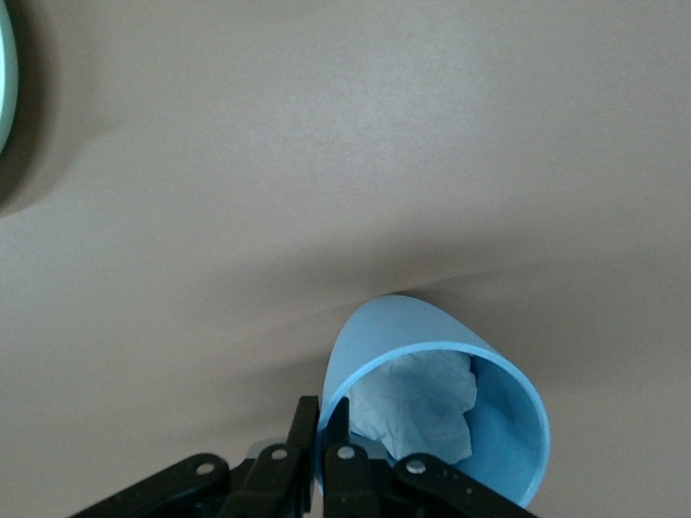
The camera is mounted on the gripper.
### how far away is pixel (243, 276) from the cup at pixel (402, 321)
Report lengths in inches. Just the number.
4.5

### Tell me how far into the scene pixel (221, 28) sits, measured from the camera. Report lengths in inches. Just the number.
8.9

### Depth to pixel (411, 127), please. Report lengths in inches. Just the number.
8.9

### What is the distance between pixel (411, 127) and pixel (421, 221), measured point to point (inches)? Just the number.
2.0

